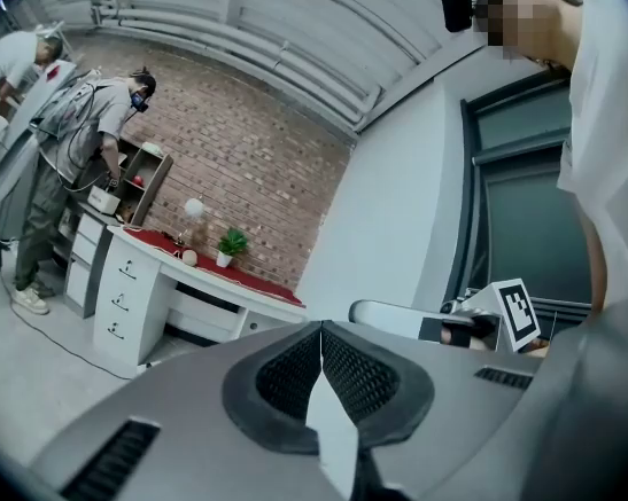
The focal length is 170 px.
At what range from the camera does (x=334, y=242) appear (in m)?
1.313

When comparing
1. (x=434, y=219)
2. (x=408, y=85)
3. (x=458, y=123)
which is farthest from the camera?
(x=408, y=85)

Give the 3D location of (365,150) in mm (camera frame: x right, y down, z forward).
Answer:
(505, -978, 1505)

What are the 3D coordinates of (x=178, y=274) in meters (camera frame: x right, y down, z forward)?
(-0.689, 0.133, 0.767)

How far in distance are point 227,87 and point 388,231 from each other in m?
1.985

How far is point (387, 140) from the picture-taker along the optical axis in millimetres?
1199

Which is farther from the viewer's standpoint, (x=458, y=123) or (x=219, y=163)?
(x=219, y=163)

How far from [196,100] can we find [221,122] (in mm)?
370

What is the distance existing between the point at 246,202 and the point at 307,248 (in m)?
0.678

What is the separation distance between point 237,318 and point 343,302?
31.95 inches

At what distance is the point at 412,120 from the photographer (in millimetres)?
976

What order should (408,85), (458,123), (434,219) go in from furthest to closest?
(408,85)
(458,123)
(434,219)

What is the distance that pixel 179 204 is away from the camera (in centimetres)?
118.1

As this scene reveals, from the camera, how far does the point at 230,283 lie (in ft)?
2.824

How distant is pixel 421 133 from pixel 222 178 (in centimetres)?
152.8

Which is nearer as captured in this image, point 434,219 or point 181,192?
point 434,219

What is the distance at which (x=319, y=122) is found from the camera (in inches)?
62.90

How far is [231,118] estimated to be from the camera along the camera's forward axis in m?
1.265

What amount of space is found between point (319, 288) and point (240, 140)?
1433 mm

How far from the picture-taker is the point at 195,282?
79.4cm

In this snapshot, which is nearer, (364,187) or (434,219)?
(434,219)

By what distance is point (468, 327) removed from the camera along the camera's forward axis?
0.120 meters

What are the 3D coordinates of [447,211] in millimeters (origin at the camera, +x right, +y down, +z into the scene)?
(598, -167, 652)
